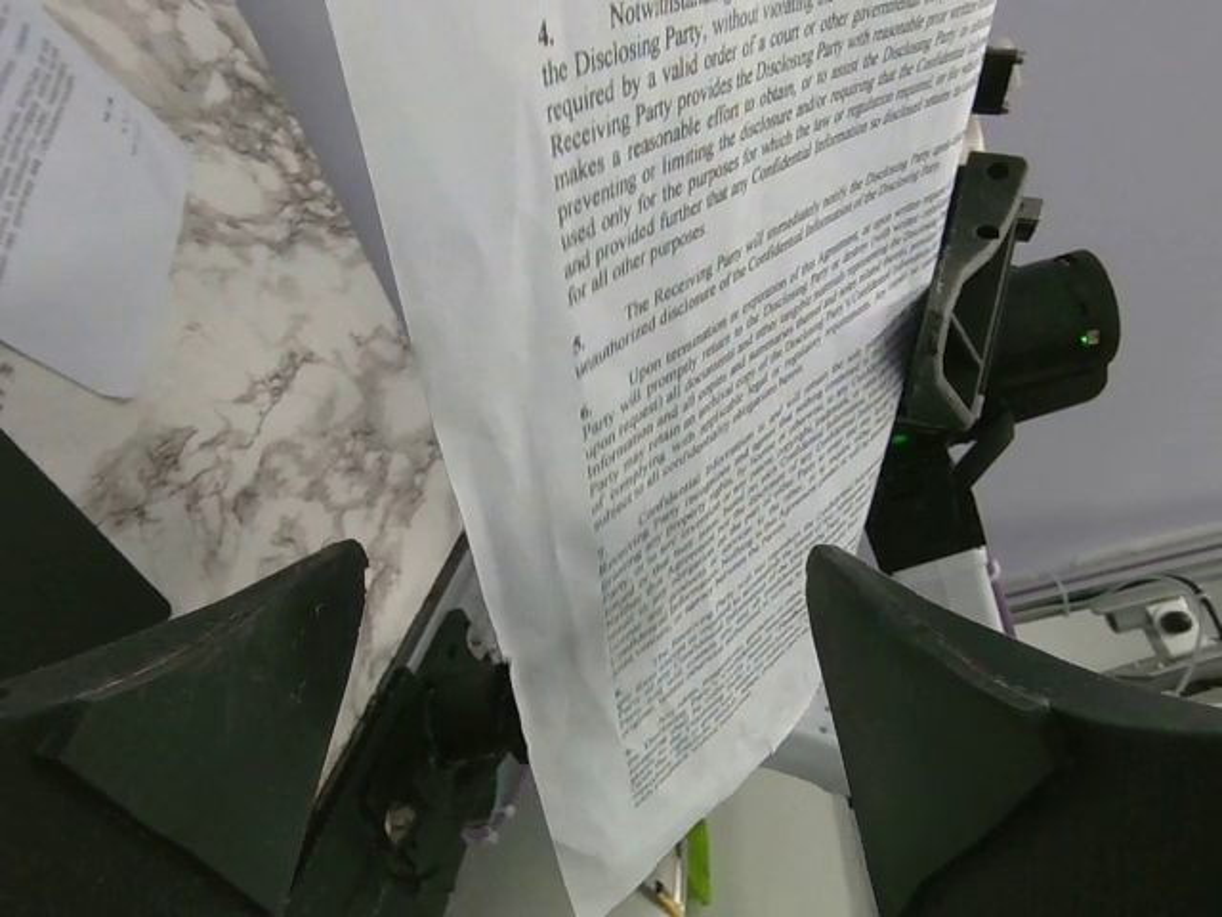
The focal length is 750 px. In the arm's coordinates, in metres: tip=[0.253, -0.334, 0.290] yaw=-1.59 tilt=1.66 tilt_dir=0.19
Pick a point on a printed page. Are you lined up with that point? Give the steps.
Printed page: at (663, 211)
Where the gripper would land if lowered straight down: (583, 562)
Gap right in the image ≈ -0.053 m (as if seen from straight overhead; perspective puts the point's pixel right of the landing spot)
Gap up in the image ≈ 0.015 m
Image right, in the arm's axes = (cos(yaw), sin(yaw)) = (cos(-1.59), sin(-1.59)) = (-0.019, -1.000)
Image up, in the arm's axes = (-sin(yaw), cos(yaw)) = (1.000, -0.019)
Move = gap right · image right + gap up · image up = -0.053 · (-0.019, -1.000) + 0.015 · (1.000, -0.019) = (0.016, 0.053) m
Goal = tip + move = (0.253, -0.334) + (0.016, 0.053) = (0.269, -0.281) m
Distance to move = √(0.016² + 0.053²) = 0.055 m
Lined up (within 0.02 m)? 0.055 ≥ 0.02, so no
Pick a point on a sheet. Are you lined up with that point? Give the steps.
Sheet: at (96, 172)
Where the gripper would land if lowered straight down: (583, 562)
Gap right in the image ≈ -0.104 m
Gap up in the image ≈ 0.316 m
Image right, in the arm's axes = (cos(yaw), sin(yaw)) = (cos(-1.59), sin(-1.59)) = (-0.019, -1.000)
Image up, in the arm's axes = (-sin(yaw), cos(yaw)) = (1.000, -0.019)
Move = gap right · image right + gap up · image up = -0.104 · (-0.019, -1.000) + 0.316 · (1.000, -0.019) = (0.318, 0.098) m
Goal = tip + move = (0.253, -0.334) + (0.318, 0.098) = (0.571, -0.236) m
Distance to move = √(0.318² + 0.098²) = 0.333 m
Lined up (within 0.02 m)? 0.333 ≥ 0.02, so no
